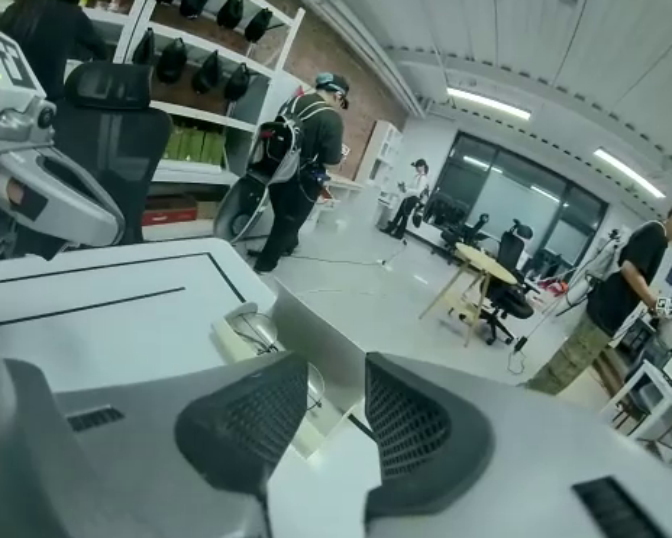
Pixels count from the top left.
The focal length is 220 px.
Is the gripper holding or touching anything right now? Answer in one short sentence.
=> No, the gripper doesn't appear to be holding anything.
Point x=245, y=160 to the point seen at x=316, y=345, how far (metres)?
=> 1.78 metres
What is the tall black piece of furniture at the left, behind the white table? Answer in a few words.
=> A black office chair
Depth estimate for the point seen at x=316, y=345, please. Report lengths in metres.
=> 0.24 metres
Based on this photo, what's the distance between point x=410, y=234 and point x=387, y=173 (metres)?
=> 1.37 metres
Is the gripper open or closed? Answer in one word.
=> Open
